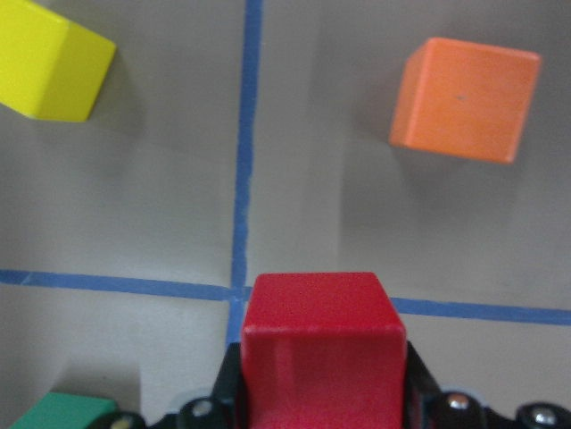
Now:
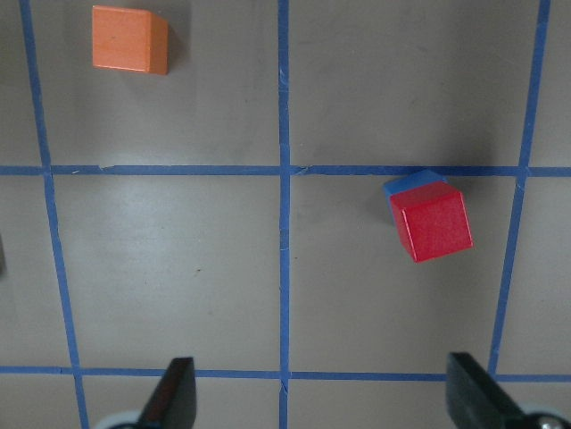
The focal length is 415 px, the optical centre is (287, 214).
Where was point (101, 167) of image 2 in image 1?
hidden
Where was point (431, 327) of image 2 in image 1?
out of view
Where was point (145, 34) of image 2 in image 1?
[524, 96]
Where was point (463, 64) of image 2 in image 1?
out of view
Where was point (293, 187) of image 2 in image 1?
out of view
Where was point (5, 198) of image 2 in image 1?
[161, 334]
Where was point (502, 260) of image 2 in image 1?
out of view
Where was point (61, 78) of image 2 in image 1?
[291, 151]
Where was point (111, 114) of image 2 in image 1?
[365, 216]
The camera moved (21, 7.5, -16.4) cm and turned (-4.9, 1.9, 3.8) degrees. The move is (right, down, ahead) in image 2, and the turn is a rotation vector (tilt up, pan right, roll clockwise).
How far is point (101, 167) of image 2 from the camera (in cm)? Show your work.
Match in image 1: hidden, so can't triangulate
Depth by eye ≈ 42.2 cm
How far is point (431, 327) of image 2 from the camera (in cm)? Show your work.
Match in image 1: out of view, so can't triangulate
Depth by eye ≈ 45.9 cm
